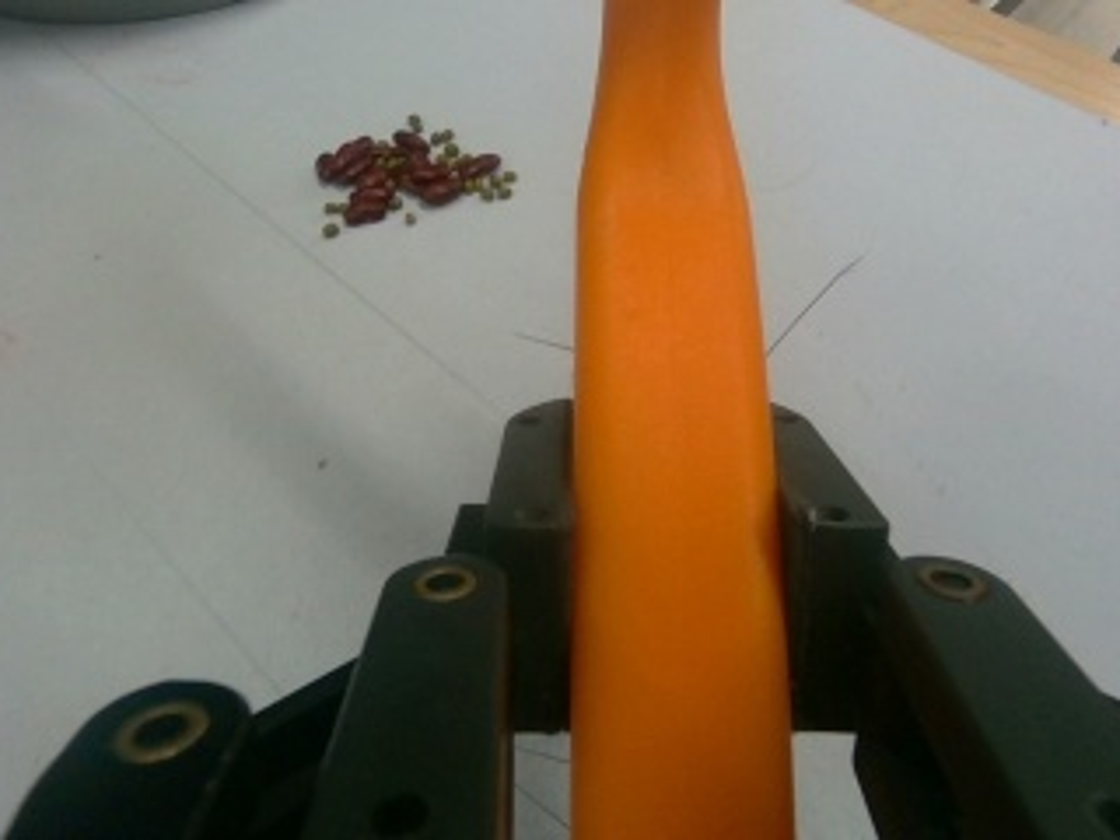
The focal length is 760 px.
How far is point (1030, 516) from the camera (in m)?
0.219
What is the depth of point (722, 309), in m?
0.093
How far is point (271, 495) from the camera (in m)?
0.207
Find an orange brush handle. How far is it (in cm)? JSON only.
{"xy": [680, 715], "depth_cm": 7.4}
